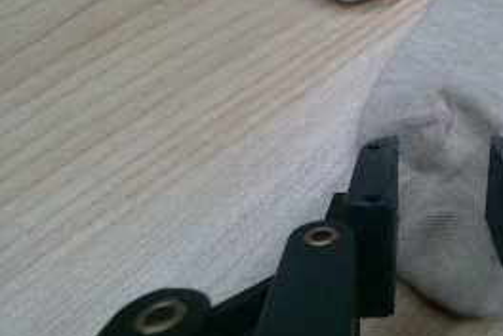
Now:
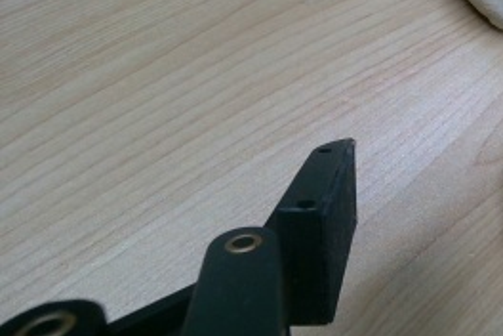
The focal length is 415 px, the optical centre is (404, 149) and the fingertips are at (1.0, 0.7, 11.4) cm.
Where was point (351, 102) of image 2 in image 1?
[215, 141]
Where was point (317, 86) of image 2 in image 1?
[170, 123]
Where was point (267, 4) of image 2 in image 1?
[111, 9]
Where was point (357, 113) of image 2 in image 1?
[222, 158]
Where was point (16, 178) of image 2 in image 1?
out of view
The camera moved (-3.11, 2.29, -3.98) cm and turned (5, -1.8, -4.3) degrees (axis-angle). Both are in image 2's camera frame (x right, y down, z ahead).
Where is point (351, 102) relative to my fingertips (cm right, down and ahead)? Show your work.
Match in image 1: (215, 141)
Lens distortion: small
With the camera's turn undone = (215, 141) rotated by (-5, 1.8, 4.3) degrees = (230, 164)
Shift in x = 230 - 351 = -121 px
Pixels from centre = 230 - 404 = -174 px
Depth = (focal length * move right - pixels from centre * move ahead) / shift = (415 * (-3.11) - (-174) * (-3.98)) / (-121) = (-1290.65 - 692.52) / (-121) = -1983.17 / (-121) = 16.4 cm
Right of the camera = (x - centre x) * depth / focal length = (351 - 404) * 16.4 / 415 = -2.1 cm
Down from the camera = (y - centre y) * depth / focal length = (102 - 149) * 16.4 / 415 = -1.9 cm
Offset = (right, down, depth) - fingertips = (-2.1, -1.9, 16.4) - (1.0, 0.7, 11.4) = (-3.1, -2.6, 5.0) cm
Between the fingers? no
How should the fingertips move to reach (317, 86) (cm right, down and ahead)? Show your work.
Match in image 1: (170, 123)
Lens distortion: small
With the camera's turn undone = (170, 123) rotated by (-5, 1.8, 4.3) degrees = (189, 143)
Shift in x = 189 - 317 = -128 px
Pixels from centre = 189 - 404 = -215 px
Depth = (focal length * move right - pixels from centre * move ahead) / shift = (415 * (-3.11) - (-215) * (-3.98)) / (-128) = (-1290.65 - 855.7) / (-128) = -2146.35 / (-128) = 16.8 cm
Right of the camera = (x - centre x) * depth / focal length = (317 - 404) * 16.8 / 415 = -3.5 cm
Down from the camera = (y - centre y) * depth / focal length = (86 - 149) * 16.8 / 415 = -2.6 cm
Offset = (right, down, depth) - fingertips = (-3.5, -2.6, 16.8) - (1.0, 0.7, 11.4) = (-4.5, -3.3, 5.4) cm
Between the fingers? no
